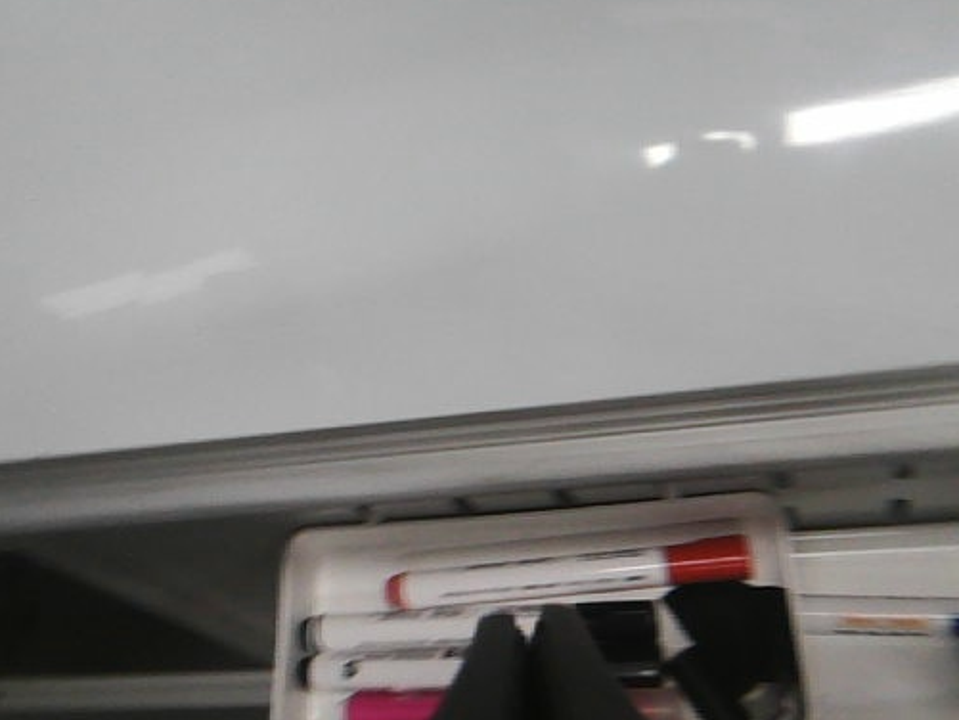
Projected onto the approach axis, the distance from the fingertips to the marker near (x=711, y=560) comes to 21.0 centimeters.
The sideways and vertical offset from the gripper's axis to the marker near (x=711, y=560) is 6.7 centimeters right and 9.8 centimeters down.
